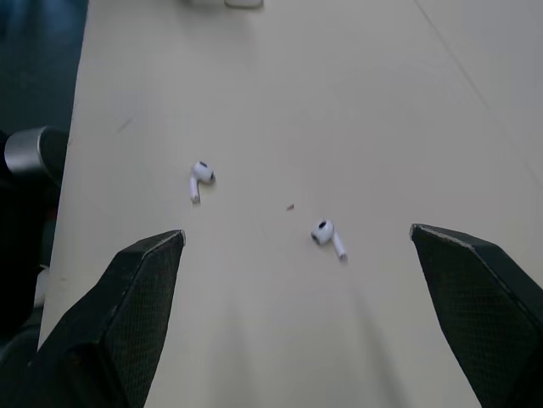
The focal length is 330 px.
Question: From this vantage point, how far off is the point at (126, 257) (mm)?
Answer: about 76mm

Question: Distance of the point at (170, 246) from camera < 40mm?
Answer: no

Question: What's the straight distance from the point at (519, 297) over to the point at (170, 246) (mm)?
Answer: about 80mm

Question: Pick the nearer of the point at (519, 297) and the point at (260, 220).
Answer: the point at (519, 297)

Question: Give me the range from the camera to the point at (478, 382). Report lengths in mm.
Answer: about 72mm

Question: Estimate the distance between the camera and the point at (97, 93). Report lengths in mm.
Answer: about 281mm

